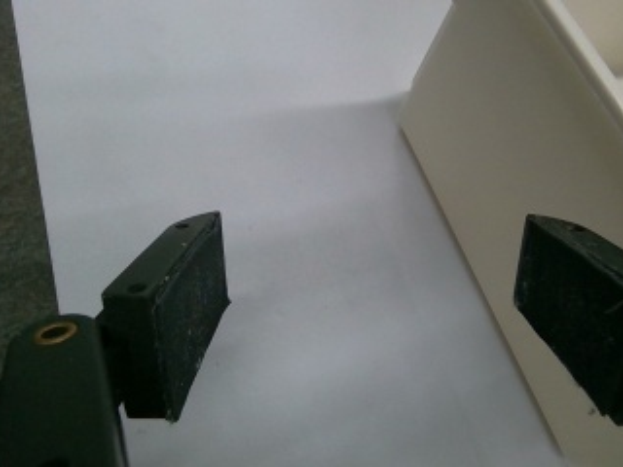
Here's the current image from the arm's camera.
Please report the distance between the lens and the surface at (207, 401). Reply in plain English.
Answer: The z-distance from the camera to the surface at (207, 401) is 5.0 in.
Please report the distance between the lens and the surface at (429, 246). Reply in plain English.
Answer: The z-distance from the camera to the surface at (429, 246) is 6.4 in.
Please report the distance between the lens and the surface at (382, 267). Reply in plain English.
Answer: The z-distance from the camera to the surface at (382, 267) is 6.1 in.
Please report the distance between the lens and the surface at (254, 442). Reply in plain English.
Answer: The z-distance from the camera to the surface at (254, 442) is 4.9 in.
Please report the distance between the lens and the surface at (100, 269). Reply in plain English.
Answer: The z-distance from the camera to the surface at (100, 269) is 5.3 in.
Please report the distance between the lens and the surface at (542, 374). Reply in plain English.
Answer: The z-distance from the camera to the surface at (542, 374) is 5.4 in.
